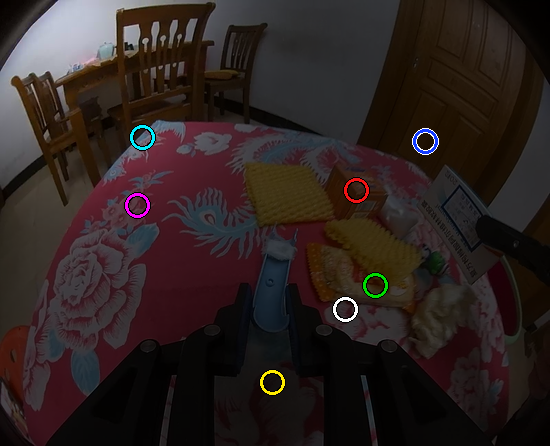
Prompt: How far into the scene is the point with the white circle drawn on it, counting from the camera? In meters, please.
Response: 0.152

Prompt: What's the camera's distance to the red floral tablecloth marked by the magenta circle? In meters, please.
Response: 0.189

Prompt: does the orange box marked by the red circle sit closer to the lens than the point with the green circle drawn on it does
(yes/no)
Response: no

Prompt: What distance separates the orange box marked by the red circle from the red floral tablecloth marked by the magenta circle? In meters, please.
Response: 0.216

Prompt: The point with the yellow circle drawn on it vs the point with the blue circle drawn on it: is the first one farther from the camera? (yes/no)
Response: no

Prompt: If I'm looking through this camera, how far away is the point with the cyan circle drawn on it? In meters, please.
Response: 0.281

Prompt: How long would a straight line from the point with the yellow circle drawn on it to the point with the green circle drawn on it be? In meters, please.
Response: 0.101

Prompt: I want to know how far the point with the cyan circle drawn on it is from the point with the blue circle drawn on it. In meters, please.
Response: 1.601

